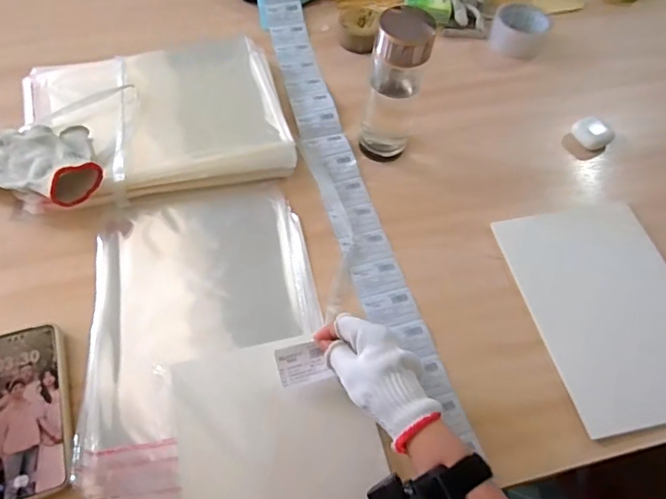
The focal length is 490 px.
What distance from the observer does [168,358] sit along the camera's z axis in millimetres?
497

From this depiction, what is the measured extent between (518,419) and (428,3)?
66.6 centimetres

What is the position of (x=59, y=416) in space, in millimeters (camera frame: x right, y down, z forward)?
(-261, 159, 457)

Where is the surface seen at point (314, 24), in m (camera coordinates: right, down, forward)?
(-0.032, -0.380, 0.816)

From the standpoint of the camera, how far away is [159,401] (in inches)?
18.82

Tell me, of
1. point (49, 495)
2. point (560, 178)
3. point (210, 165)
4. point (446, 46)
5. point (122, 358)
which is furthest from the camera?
point (446, 46)

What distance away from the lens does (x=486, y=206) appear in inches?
25.25

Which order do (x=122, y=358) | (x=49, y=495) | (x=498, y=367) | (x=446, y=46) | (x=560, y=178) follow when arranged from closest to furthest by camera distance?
(x=49, y=495), (x=122, y=358), (x=498, y=367), (x=560, y=178), (x=446, y=46)

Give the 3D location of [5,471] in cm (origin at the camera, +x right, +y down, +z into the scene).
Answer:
(-29.3, 19.8, 42.8)

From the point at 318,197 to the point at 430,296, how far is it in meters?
0.186

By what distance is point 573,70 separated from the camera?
80.6 centimetres

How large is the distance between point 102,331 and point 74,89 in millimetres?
367

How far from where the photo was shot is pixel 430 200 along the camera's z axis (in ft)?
2.129

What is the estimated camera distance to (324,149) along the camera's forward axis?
0.661 metres

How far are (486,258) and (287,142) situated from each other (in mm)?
289

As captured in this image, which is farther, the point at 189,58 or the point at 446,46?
the point at 446,46

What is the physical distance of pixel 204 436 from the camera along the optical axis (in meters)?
0.464

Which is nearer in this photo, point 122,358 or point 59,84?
point 122,358

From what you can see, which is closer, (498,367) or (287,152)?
(498,367)

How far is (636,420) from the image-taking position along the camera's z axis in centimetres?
57.6

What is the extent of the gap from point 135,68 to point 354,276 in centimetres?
43.3

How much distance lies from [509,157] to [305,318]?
37.9 cm

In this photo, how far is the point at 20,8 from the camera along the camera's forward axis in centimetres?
82.2
